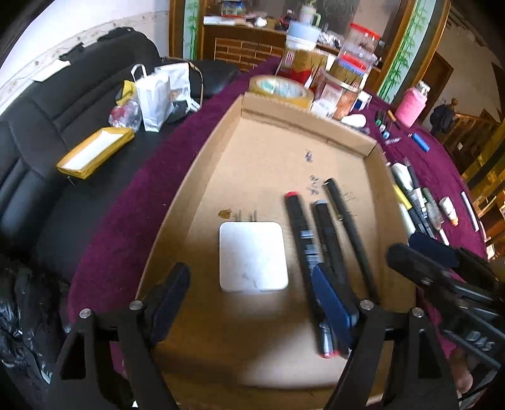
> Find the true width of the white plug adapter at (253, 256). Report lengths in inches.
About 1.8 inches.
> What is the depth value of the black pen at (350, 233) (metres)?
About 0.173 metres.
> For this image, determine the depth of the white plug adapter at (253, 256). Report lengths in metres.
About 0.129 metres.
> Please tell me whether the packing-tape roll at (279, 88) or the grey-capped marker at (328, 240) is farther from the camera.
The packing-tape roll.
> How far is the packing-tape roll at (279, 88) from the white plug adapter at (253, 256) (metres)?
About 0.305 metres.
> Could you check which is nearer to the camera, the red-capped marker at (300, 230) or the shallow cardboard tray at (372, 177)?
The red-capped marker.
